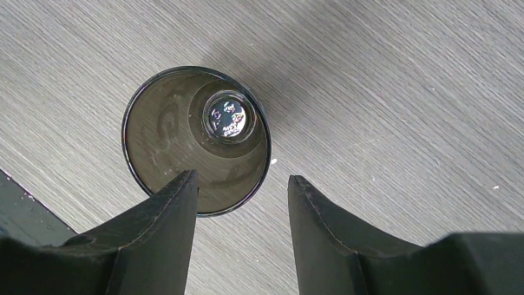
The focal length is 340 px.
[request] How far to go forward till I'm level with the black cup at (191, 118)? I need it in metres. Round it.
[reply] Around 0.10 metres forward.
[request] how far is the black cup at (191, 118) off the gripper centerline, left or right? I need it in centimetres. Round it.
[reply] Something like 4 centimetres left.
